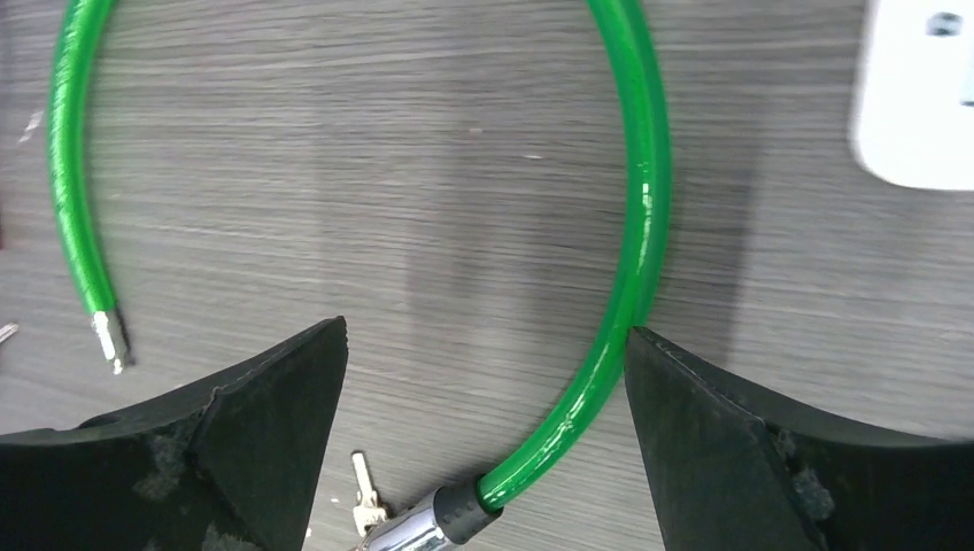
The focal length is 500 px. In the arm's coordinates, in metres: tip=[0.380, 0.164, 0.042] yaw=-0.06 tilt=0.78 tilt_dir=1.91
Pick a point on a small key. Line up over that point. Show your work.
Small key: pixel (365, 491)
Where the gripper would land: (511, 310)
Offset right in the image: about -0.068 m
Offset up in the image: about -0.089 m
Image right, in the arm's axes = (cos(yaw), sin(yaw)) = (cos(-0.06), sin(-0.06)) = (0.998, -0.060)
Image up, in the arm's axes = (-sin(yaw), cos(yaw)) = (0.060, 0.998)
Move = offset right * image right + offset up * image up = -0.068 * (0.998, -0.060) + (-0.089) * (0.060, 0.998) = (-0.073, -0.085) m
Goal = tip + move = (0.380, 0.164) + (-0.073, -0.085) = (0.307, 0.079) m
Length of the move = sqrt((-0.073)^2 + (-0.085)^2) = 0.112 m
Already lined up (within 0.02 m)? 0.112 >= 0.02, so no
